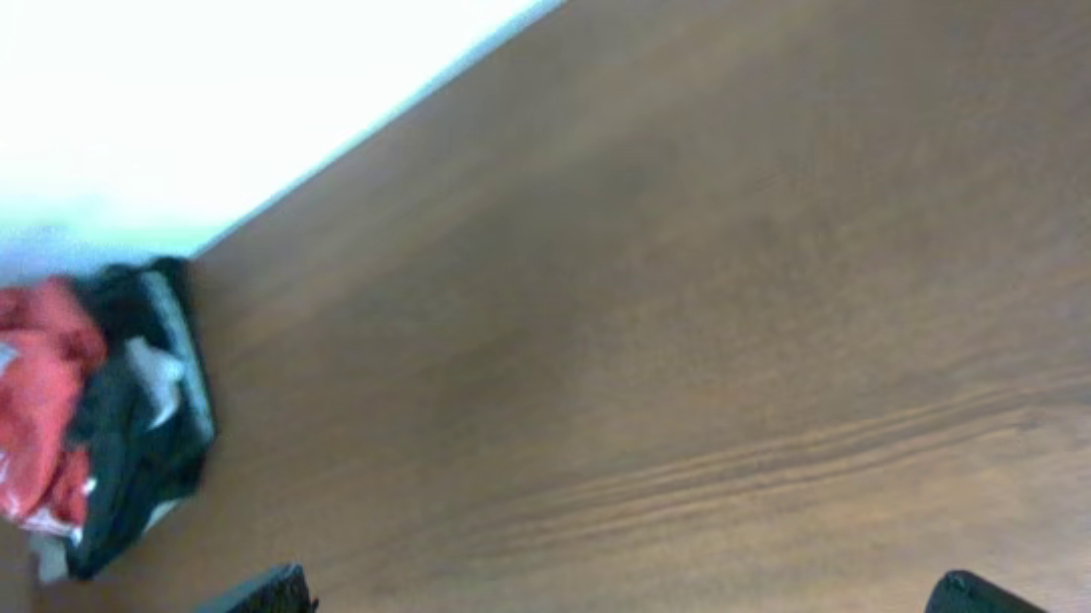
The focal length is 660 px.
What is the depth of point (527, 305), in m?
0.523
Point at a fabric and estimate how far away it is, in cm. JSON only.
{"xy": [41, 335], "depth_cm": 62.2}
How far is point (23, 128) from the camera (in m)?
0.541
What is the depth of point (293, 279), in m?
0.683
